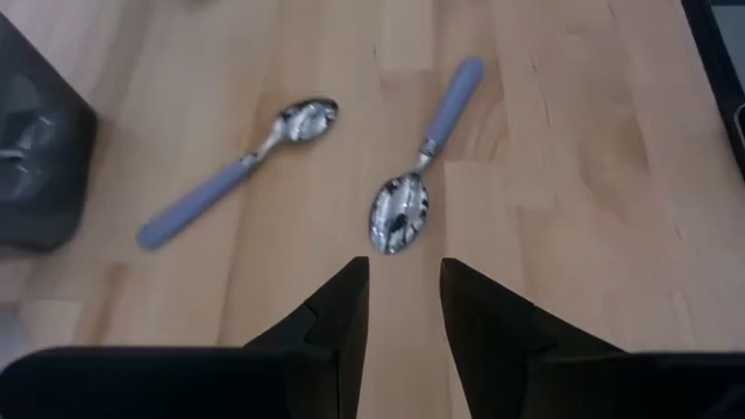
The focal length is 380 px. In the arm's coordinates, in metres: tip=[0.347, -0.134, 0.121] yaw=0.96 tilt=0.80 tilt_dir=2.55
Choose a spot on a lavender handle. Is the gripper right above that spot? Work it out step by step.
Lavender handle: at (453, 103)
Where the gripper would land: (397, 339)
Error right in the picture ≈ 0.046 m
Error up in the picture ≈ 0.163 m
Picture right, in the arm's axes = (cos(yaw), sin(yaw)) = (cos(0.96), sin(0.96)) = (0.574, 0.819)
Picture up, in the arm's axes = (-sin(yaw), cos(yaw)) = (-0.819, 0.574)
Move = error right × picture right + error up × picture up = 0.046 × (0.574, 0.819) + 0.163 × (-0.819, 0.574) = (-0.107, 0.131) m
New position = tip + move = (0.347, -0.134) + (-0.107, 0.131) = (0.240, -0.003) m
Length of the move = √((-0.107)² + 0.131²) = 0.169 m
Lined up (within 0.02 m)? 0.169 ≥ 0.02, so no
